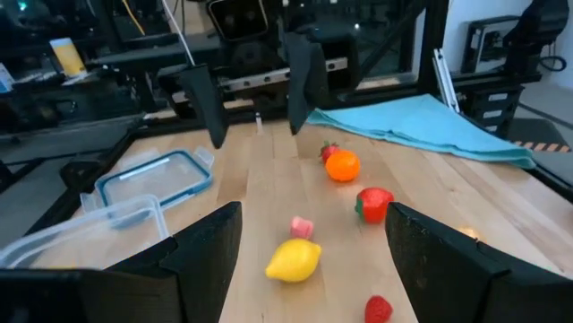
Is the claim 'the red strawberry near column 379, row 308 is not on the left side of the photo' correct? Yes.
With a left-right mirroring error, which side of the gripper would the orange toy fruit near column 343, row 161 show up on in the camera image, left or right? Left.
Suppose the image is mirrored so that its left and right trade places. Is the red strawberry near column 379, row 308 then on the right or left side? Left.
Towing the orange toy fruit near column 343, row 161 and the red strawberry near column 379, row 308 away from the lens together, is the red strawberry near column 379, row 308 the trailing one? Yes.
